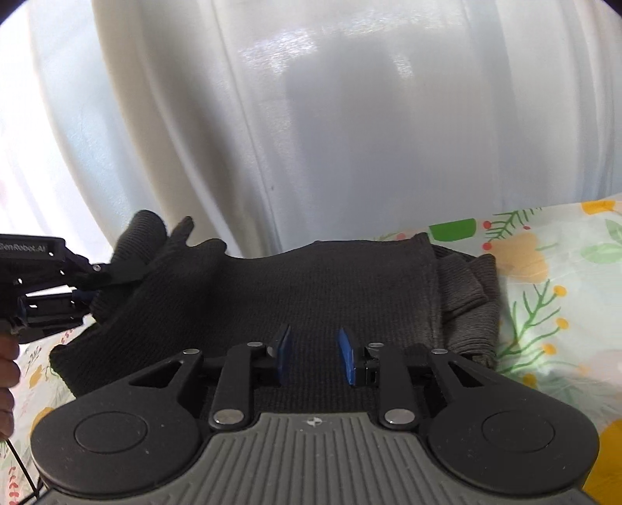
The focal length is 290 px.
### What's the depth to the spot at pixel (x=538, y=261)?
The spot at pixel (x=538, y=261) sits about 22.5 centimeters away.

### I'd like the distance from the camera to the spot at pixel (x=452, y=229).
The spot at pixel (x=452, y=229) sits about 32.4 centimeters away.

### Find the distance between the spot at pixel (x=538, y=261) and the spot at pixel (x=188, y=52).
approx 48.7 centimeters

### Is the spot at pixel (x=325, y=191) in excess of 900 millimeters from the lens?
No

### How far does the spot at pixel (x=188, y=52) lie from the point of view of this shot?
The spot at pixel (x=188, y=52) sits about 28.5 centimeters away.

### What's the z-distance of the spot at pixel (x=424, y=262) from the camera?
About 26.6 centimeters.

